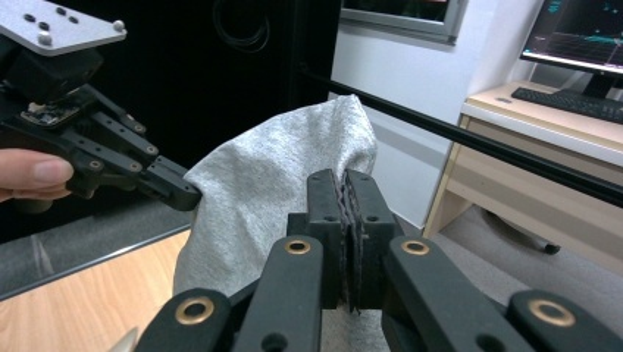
I need the actual distance from point 528,253 to point 175,137, not the on-screen one. Report lengths in meters.
Answer: Approximately 1.77 metres.
I'd like the distance from the camera to point 398,216. Report lengths in meters.
Answer: I'd estimate 1.62 metres.
Tell me the distance from the camera to point 528,253. Report lengths in meters.
Answer: The depth is 1.55 metres.
In this image, which is closer: point 451,326 or point 617,91?
Answer: Should be point 451,326.
